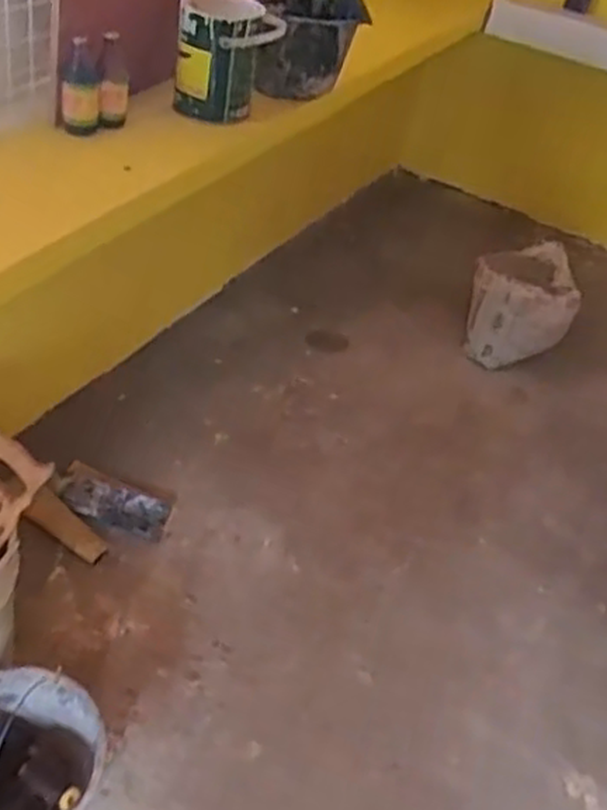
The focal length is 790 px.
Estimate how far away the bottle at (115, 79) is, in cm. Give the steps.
Edges: (113, 31), (113, 127)
True size ≈ 17.7 cm
Size in the image = 127 − 31 = 96 px
Distance from the camera = focal length × true size ÷ size in the image = 790 × 17.7 ÷ 96 = 145.7 cm
